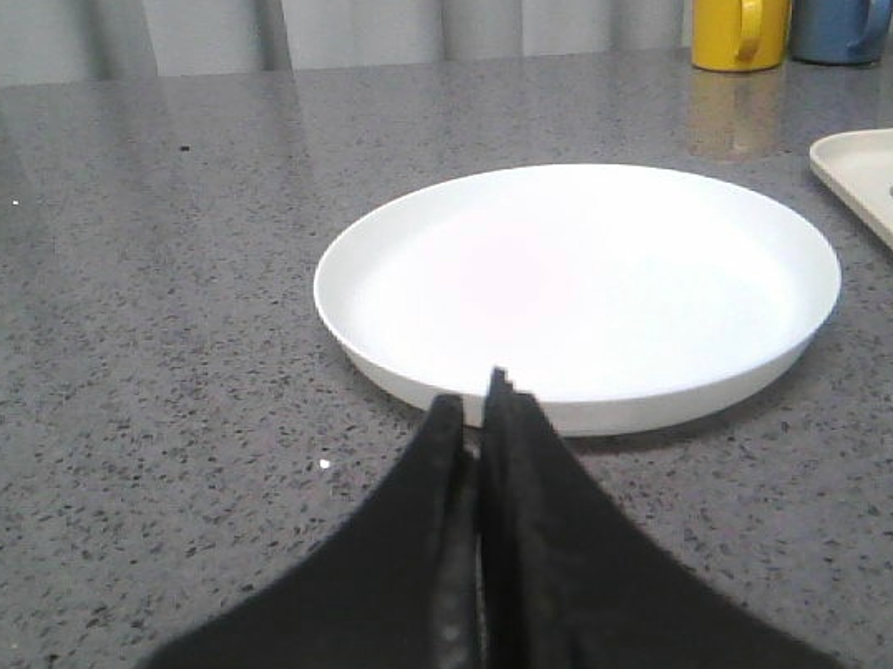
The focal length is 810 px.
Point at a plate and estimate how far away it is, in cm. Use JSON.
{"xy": [578, 283], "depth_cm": 31.7}
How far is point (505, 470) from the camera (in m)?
0.10
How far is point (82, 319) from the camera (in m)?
0.32
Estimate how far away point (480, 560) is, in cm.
10.4
